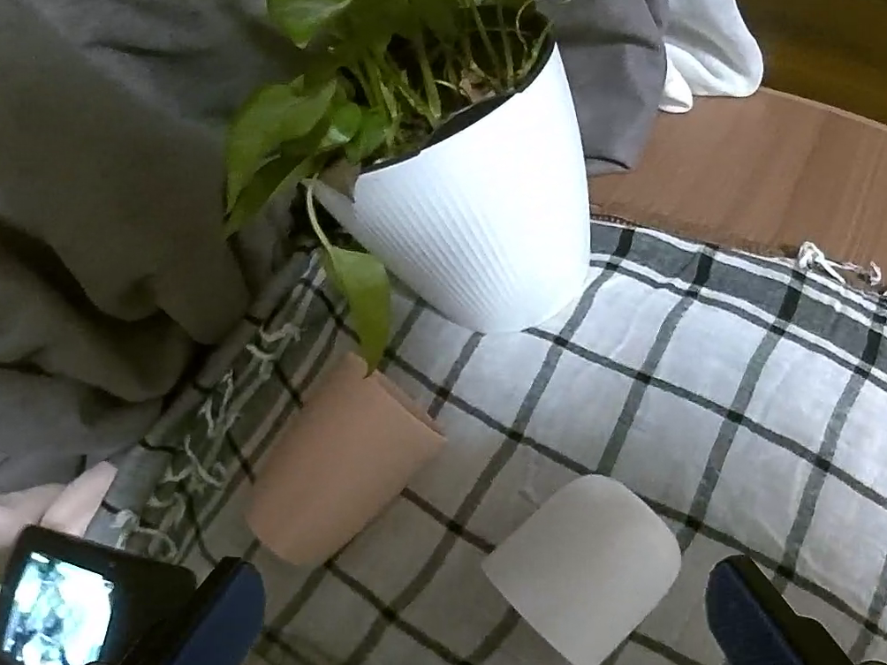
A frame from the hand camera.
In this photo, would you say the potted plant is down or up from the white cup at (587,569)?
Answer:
up
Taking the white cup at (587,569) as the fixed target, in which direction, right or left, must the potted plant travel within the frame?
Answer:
right
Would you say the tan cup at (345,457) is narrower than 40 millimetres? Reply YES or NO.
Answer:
NO
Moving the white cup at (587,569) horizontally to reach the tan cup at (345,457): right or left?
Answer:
left
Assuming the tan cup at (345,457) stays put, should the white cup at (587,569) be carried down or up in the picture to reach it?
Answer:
up
